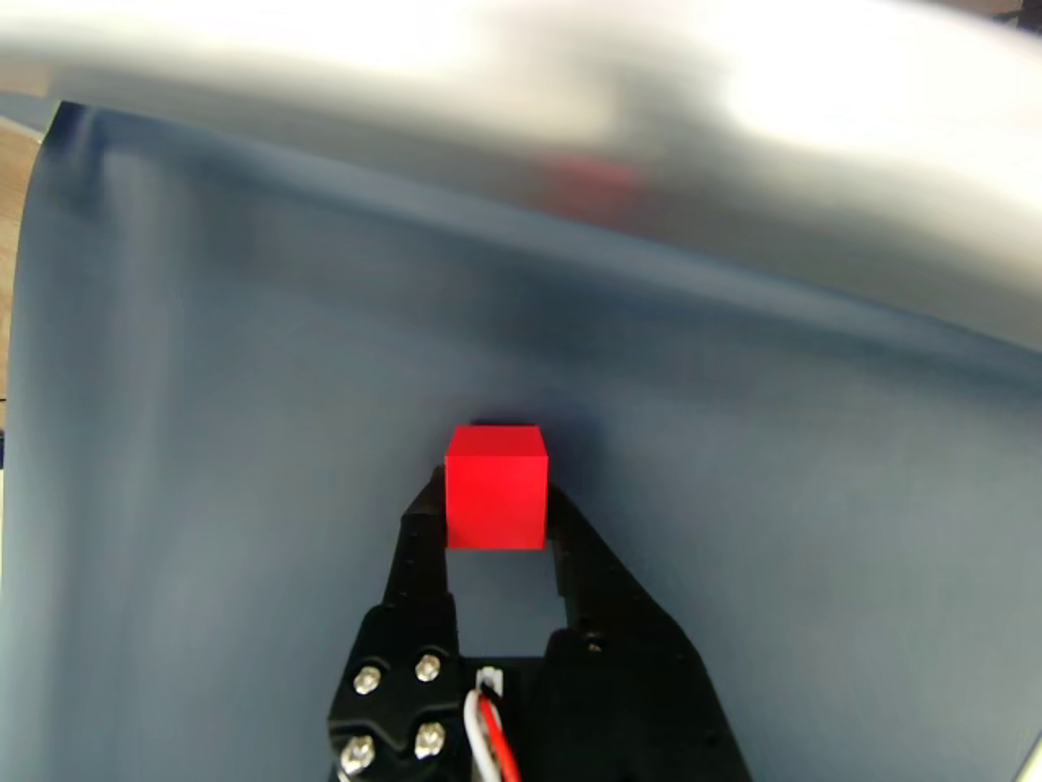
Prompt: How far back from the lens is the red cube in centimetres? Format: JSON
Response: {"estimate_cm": 11.4}

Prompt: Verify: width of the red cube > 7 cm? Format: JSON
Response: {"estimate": false}

